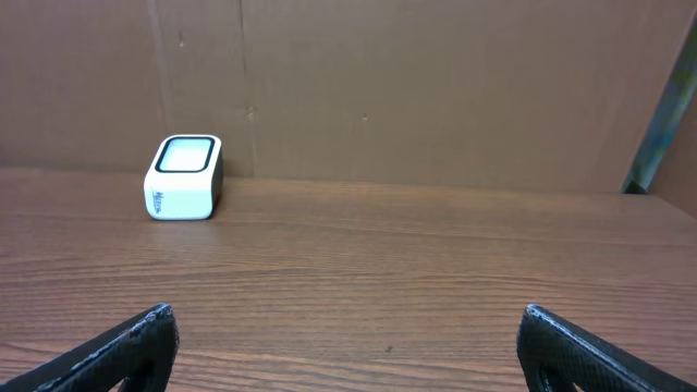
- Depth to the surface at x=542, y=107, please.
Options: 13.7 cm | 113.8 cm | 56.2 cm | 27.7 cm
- 56.2 cm
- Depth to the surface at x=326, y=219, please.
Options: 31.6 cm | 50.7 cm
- 50.7 cm
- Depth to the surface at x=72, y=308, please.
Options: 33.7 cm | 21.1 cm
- 33.7 cm
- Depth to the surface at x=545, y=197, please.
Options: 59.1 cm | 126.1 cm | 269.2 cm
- 59.1 cm
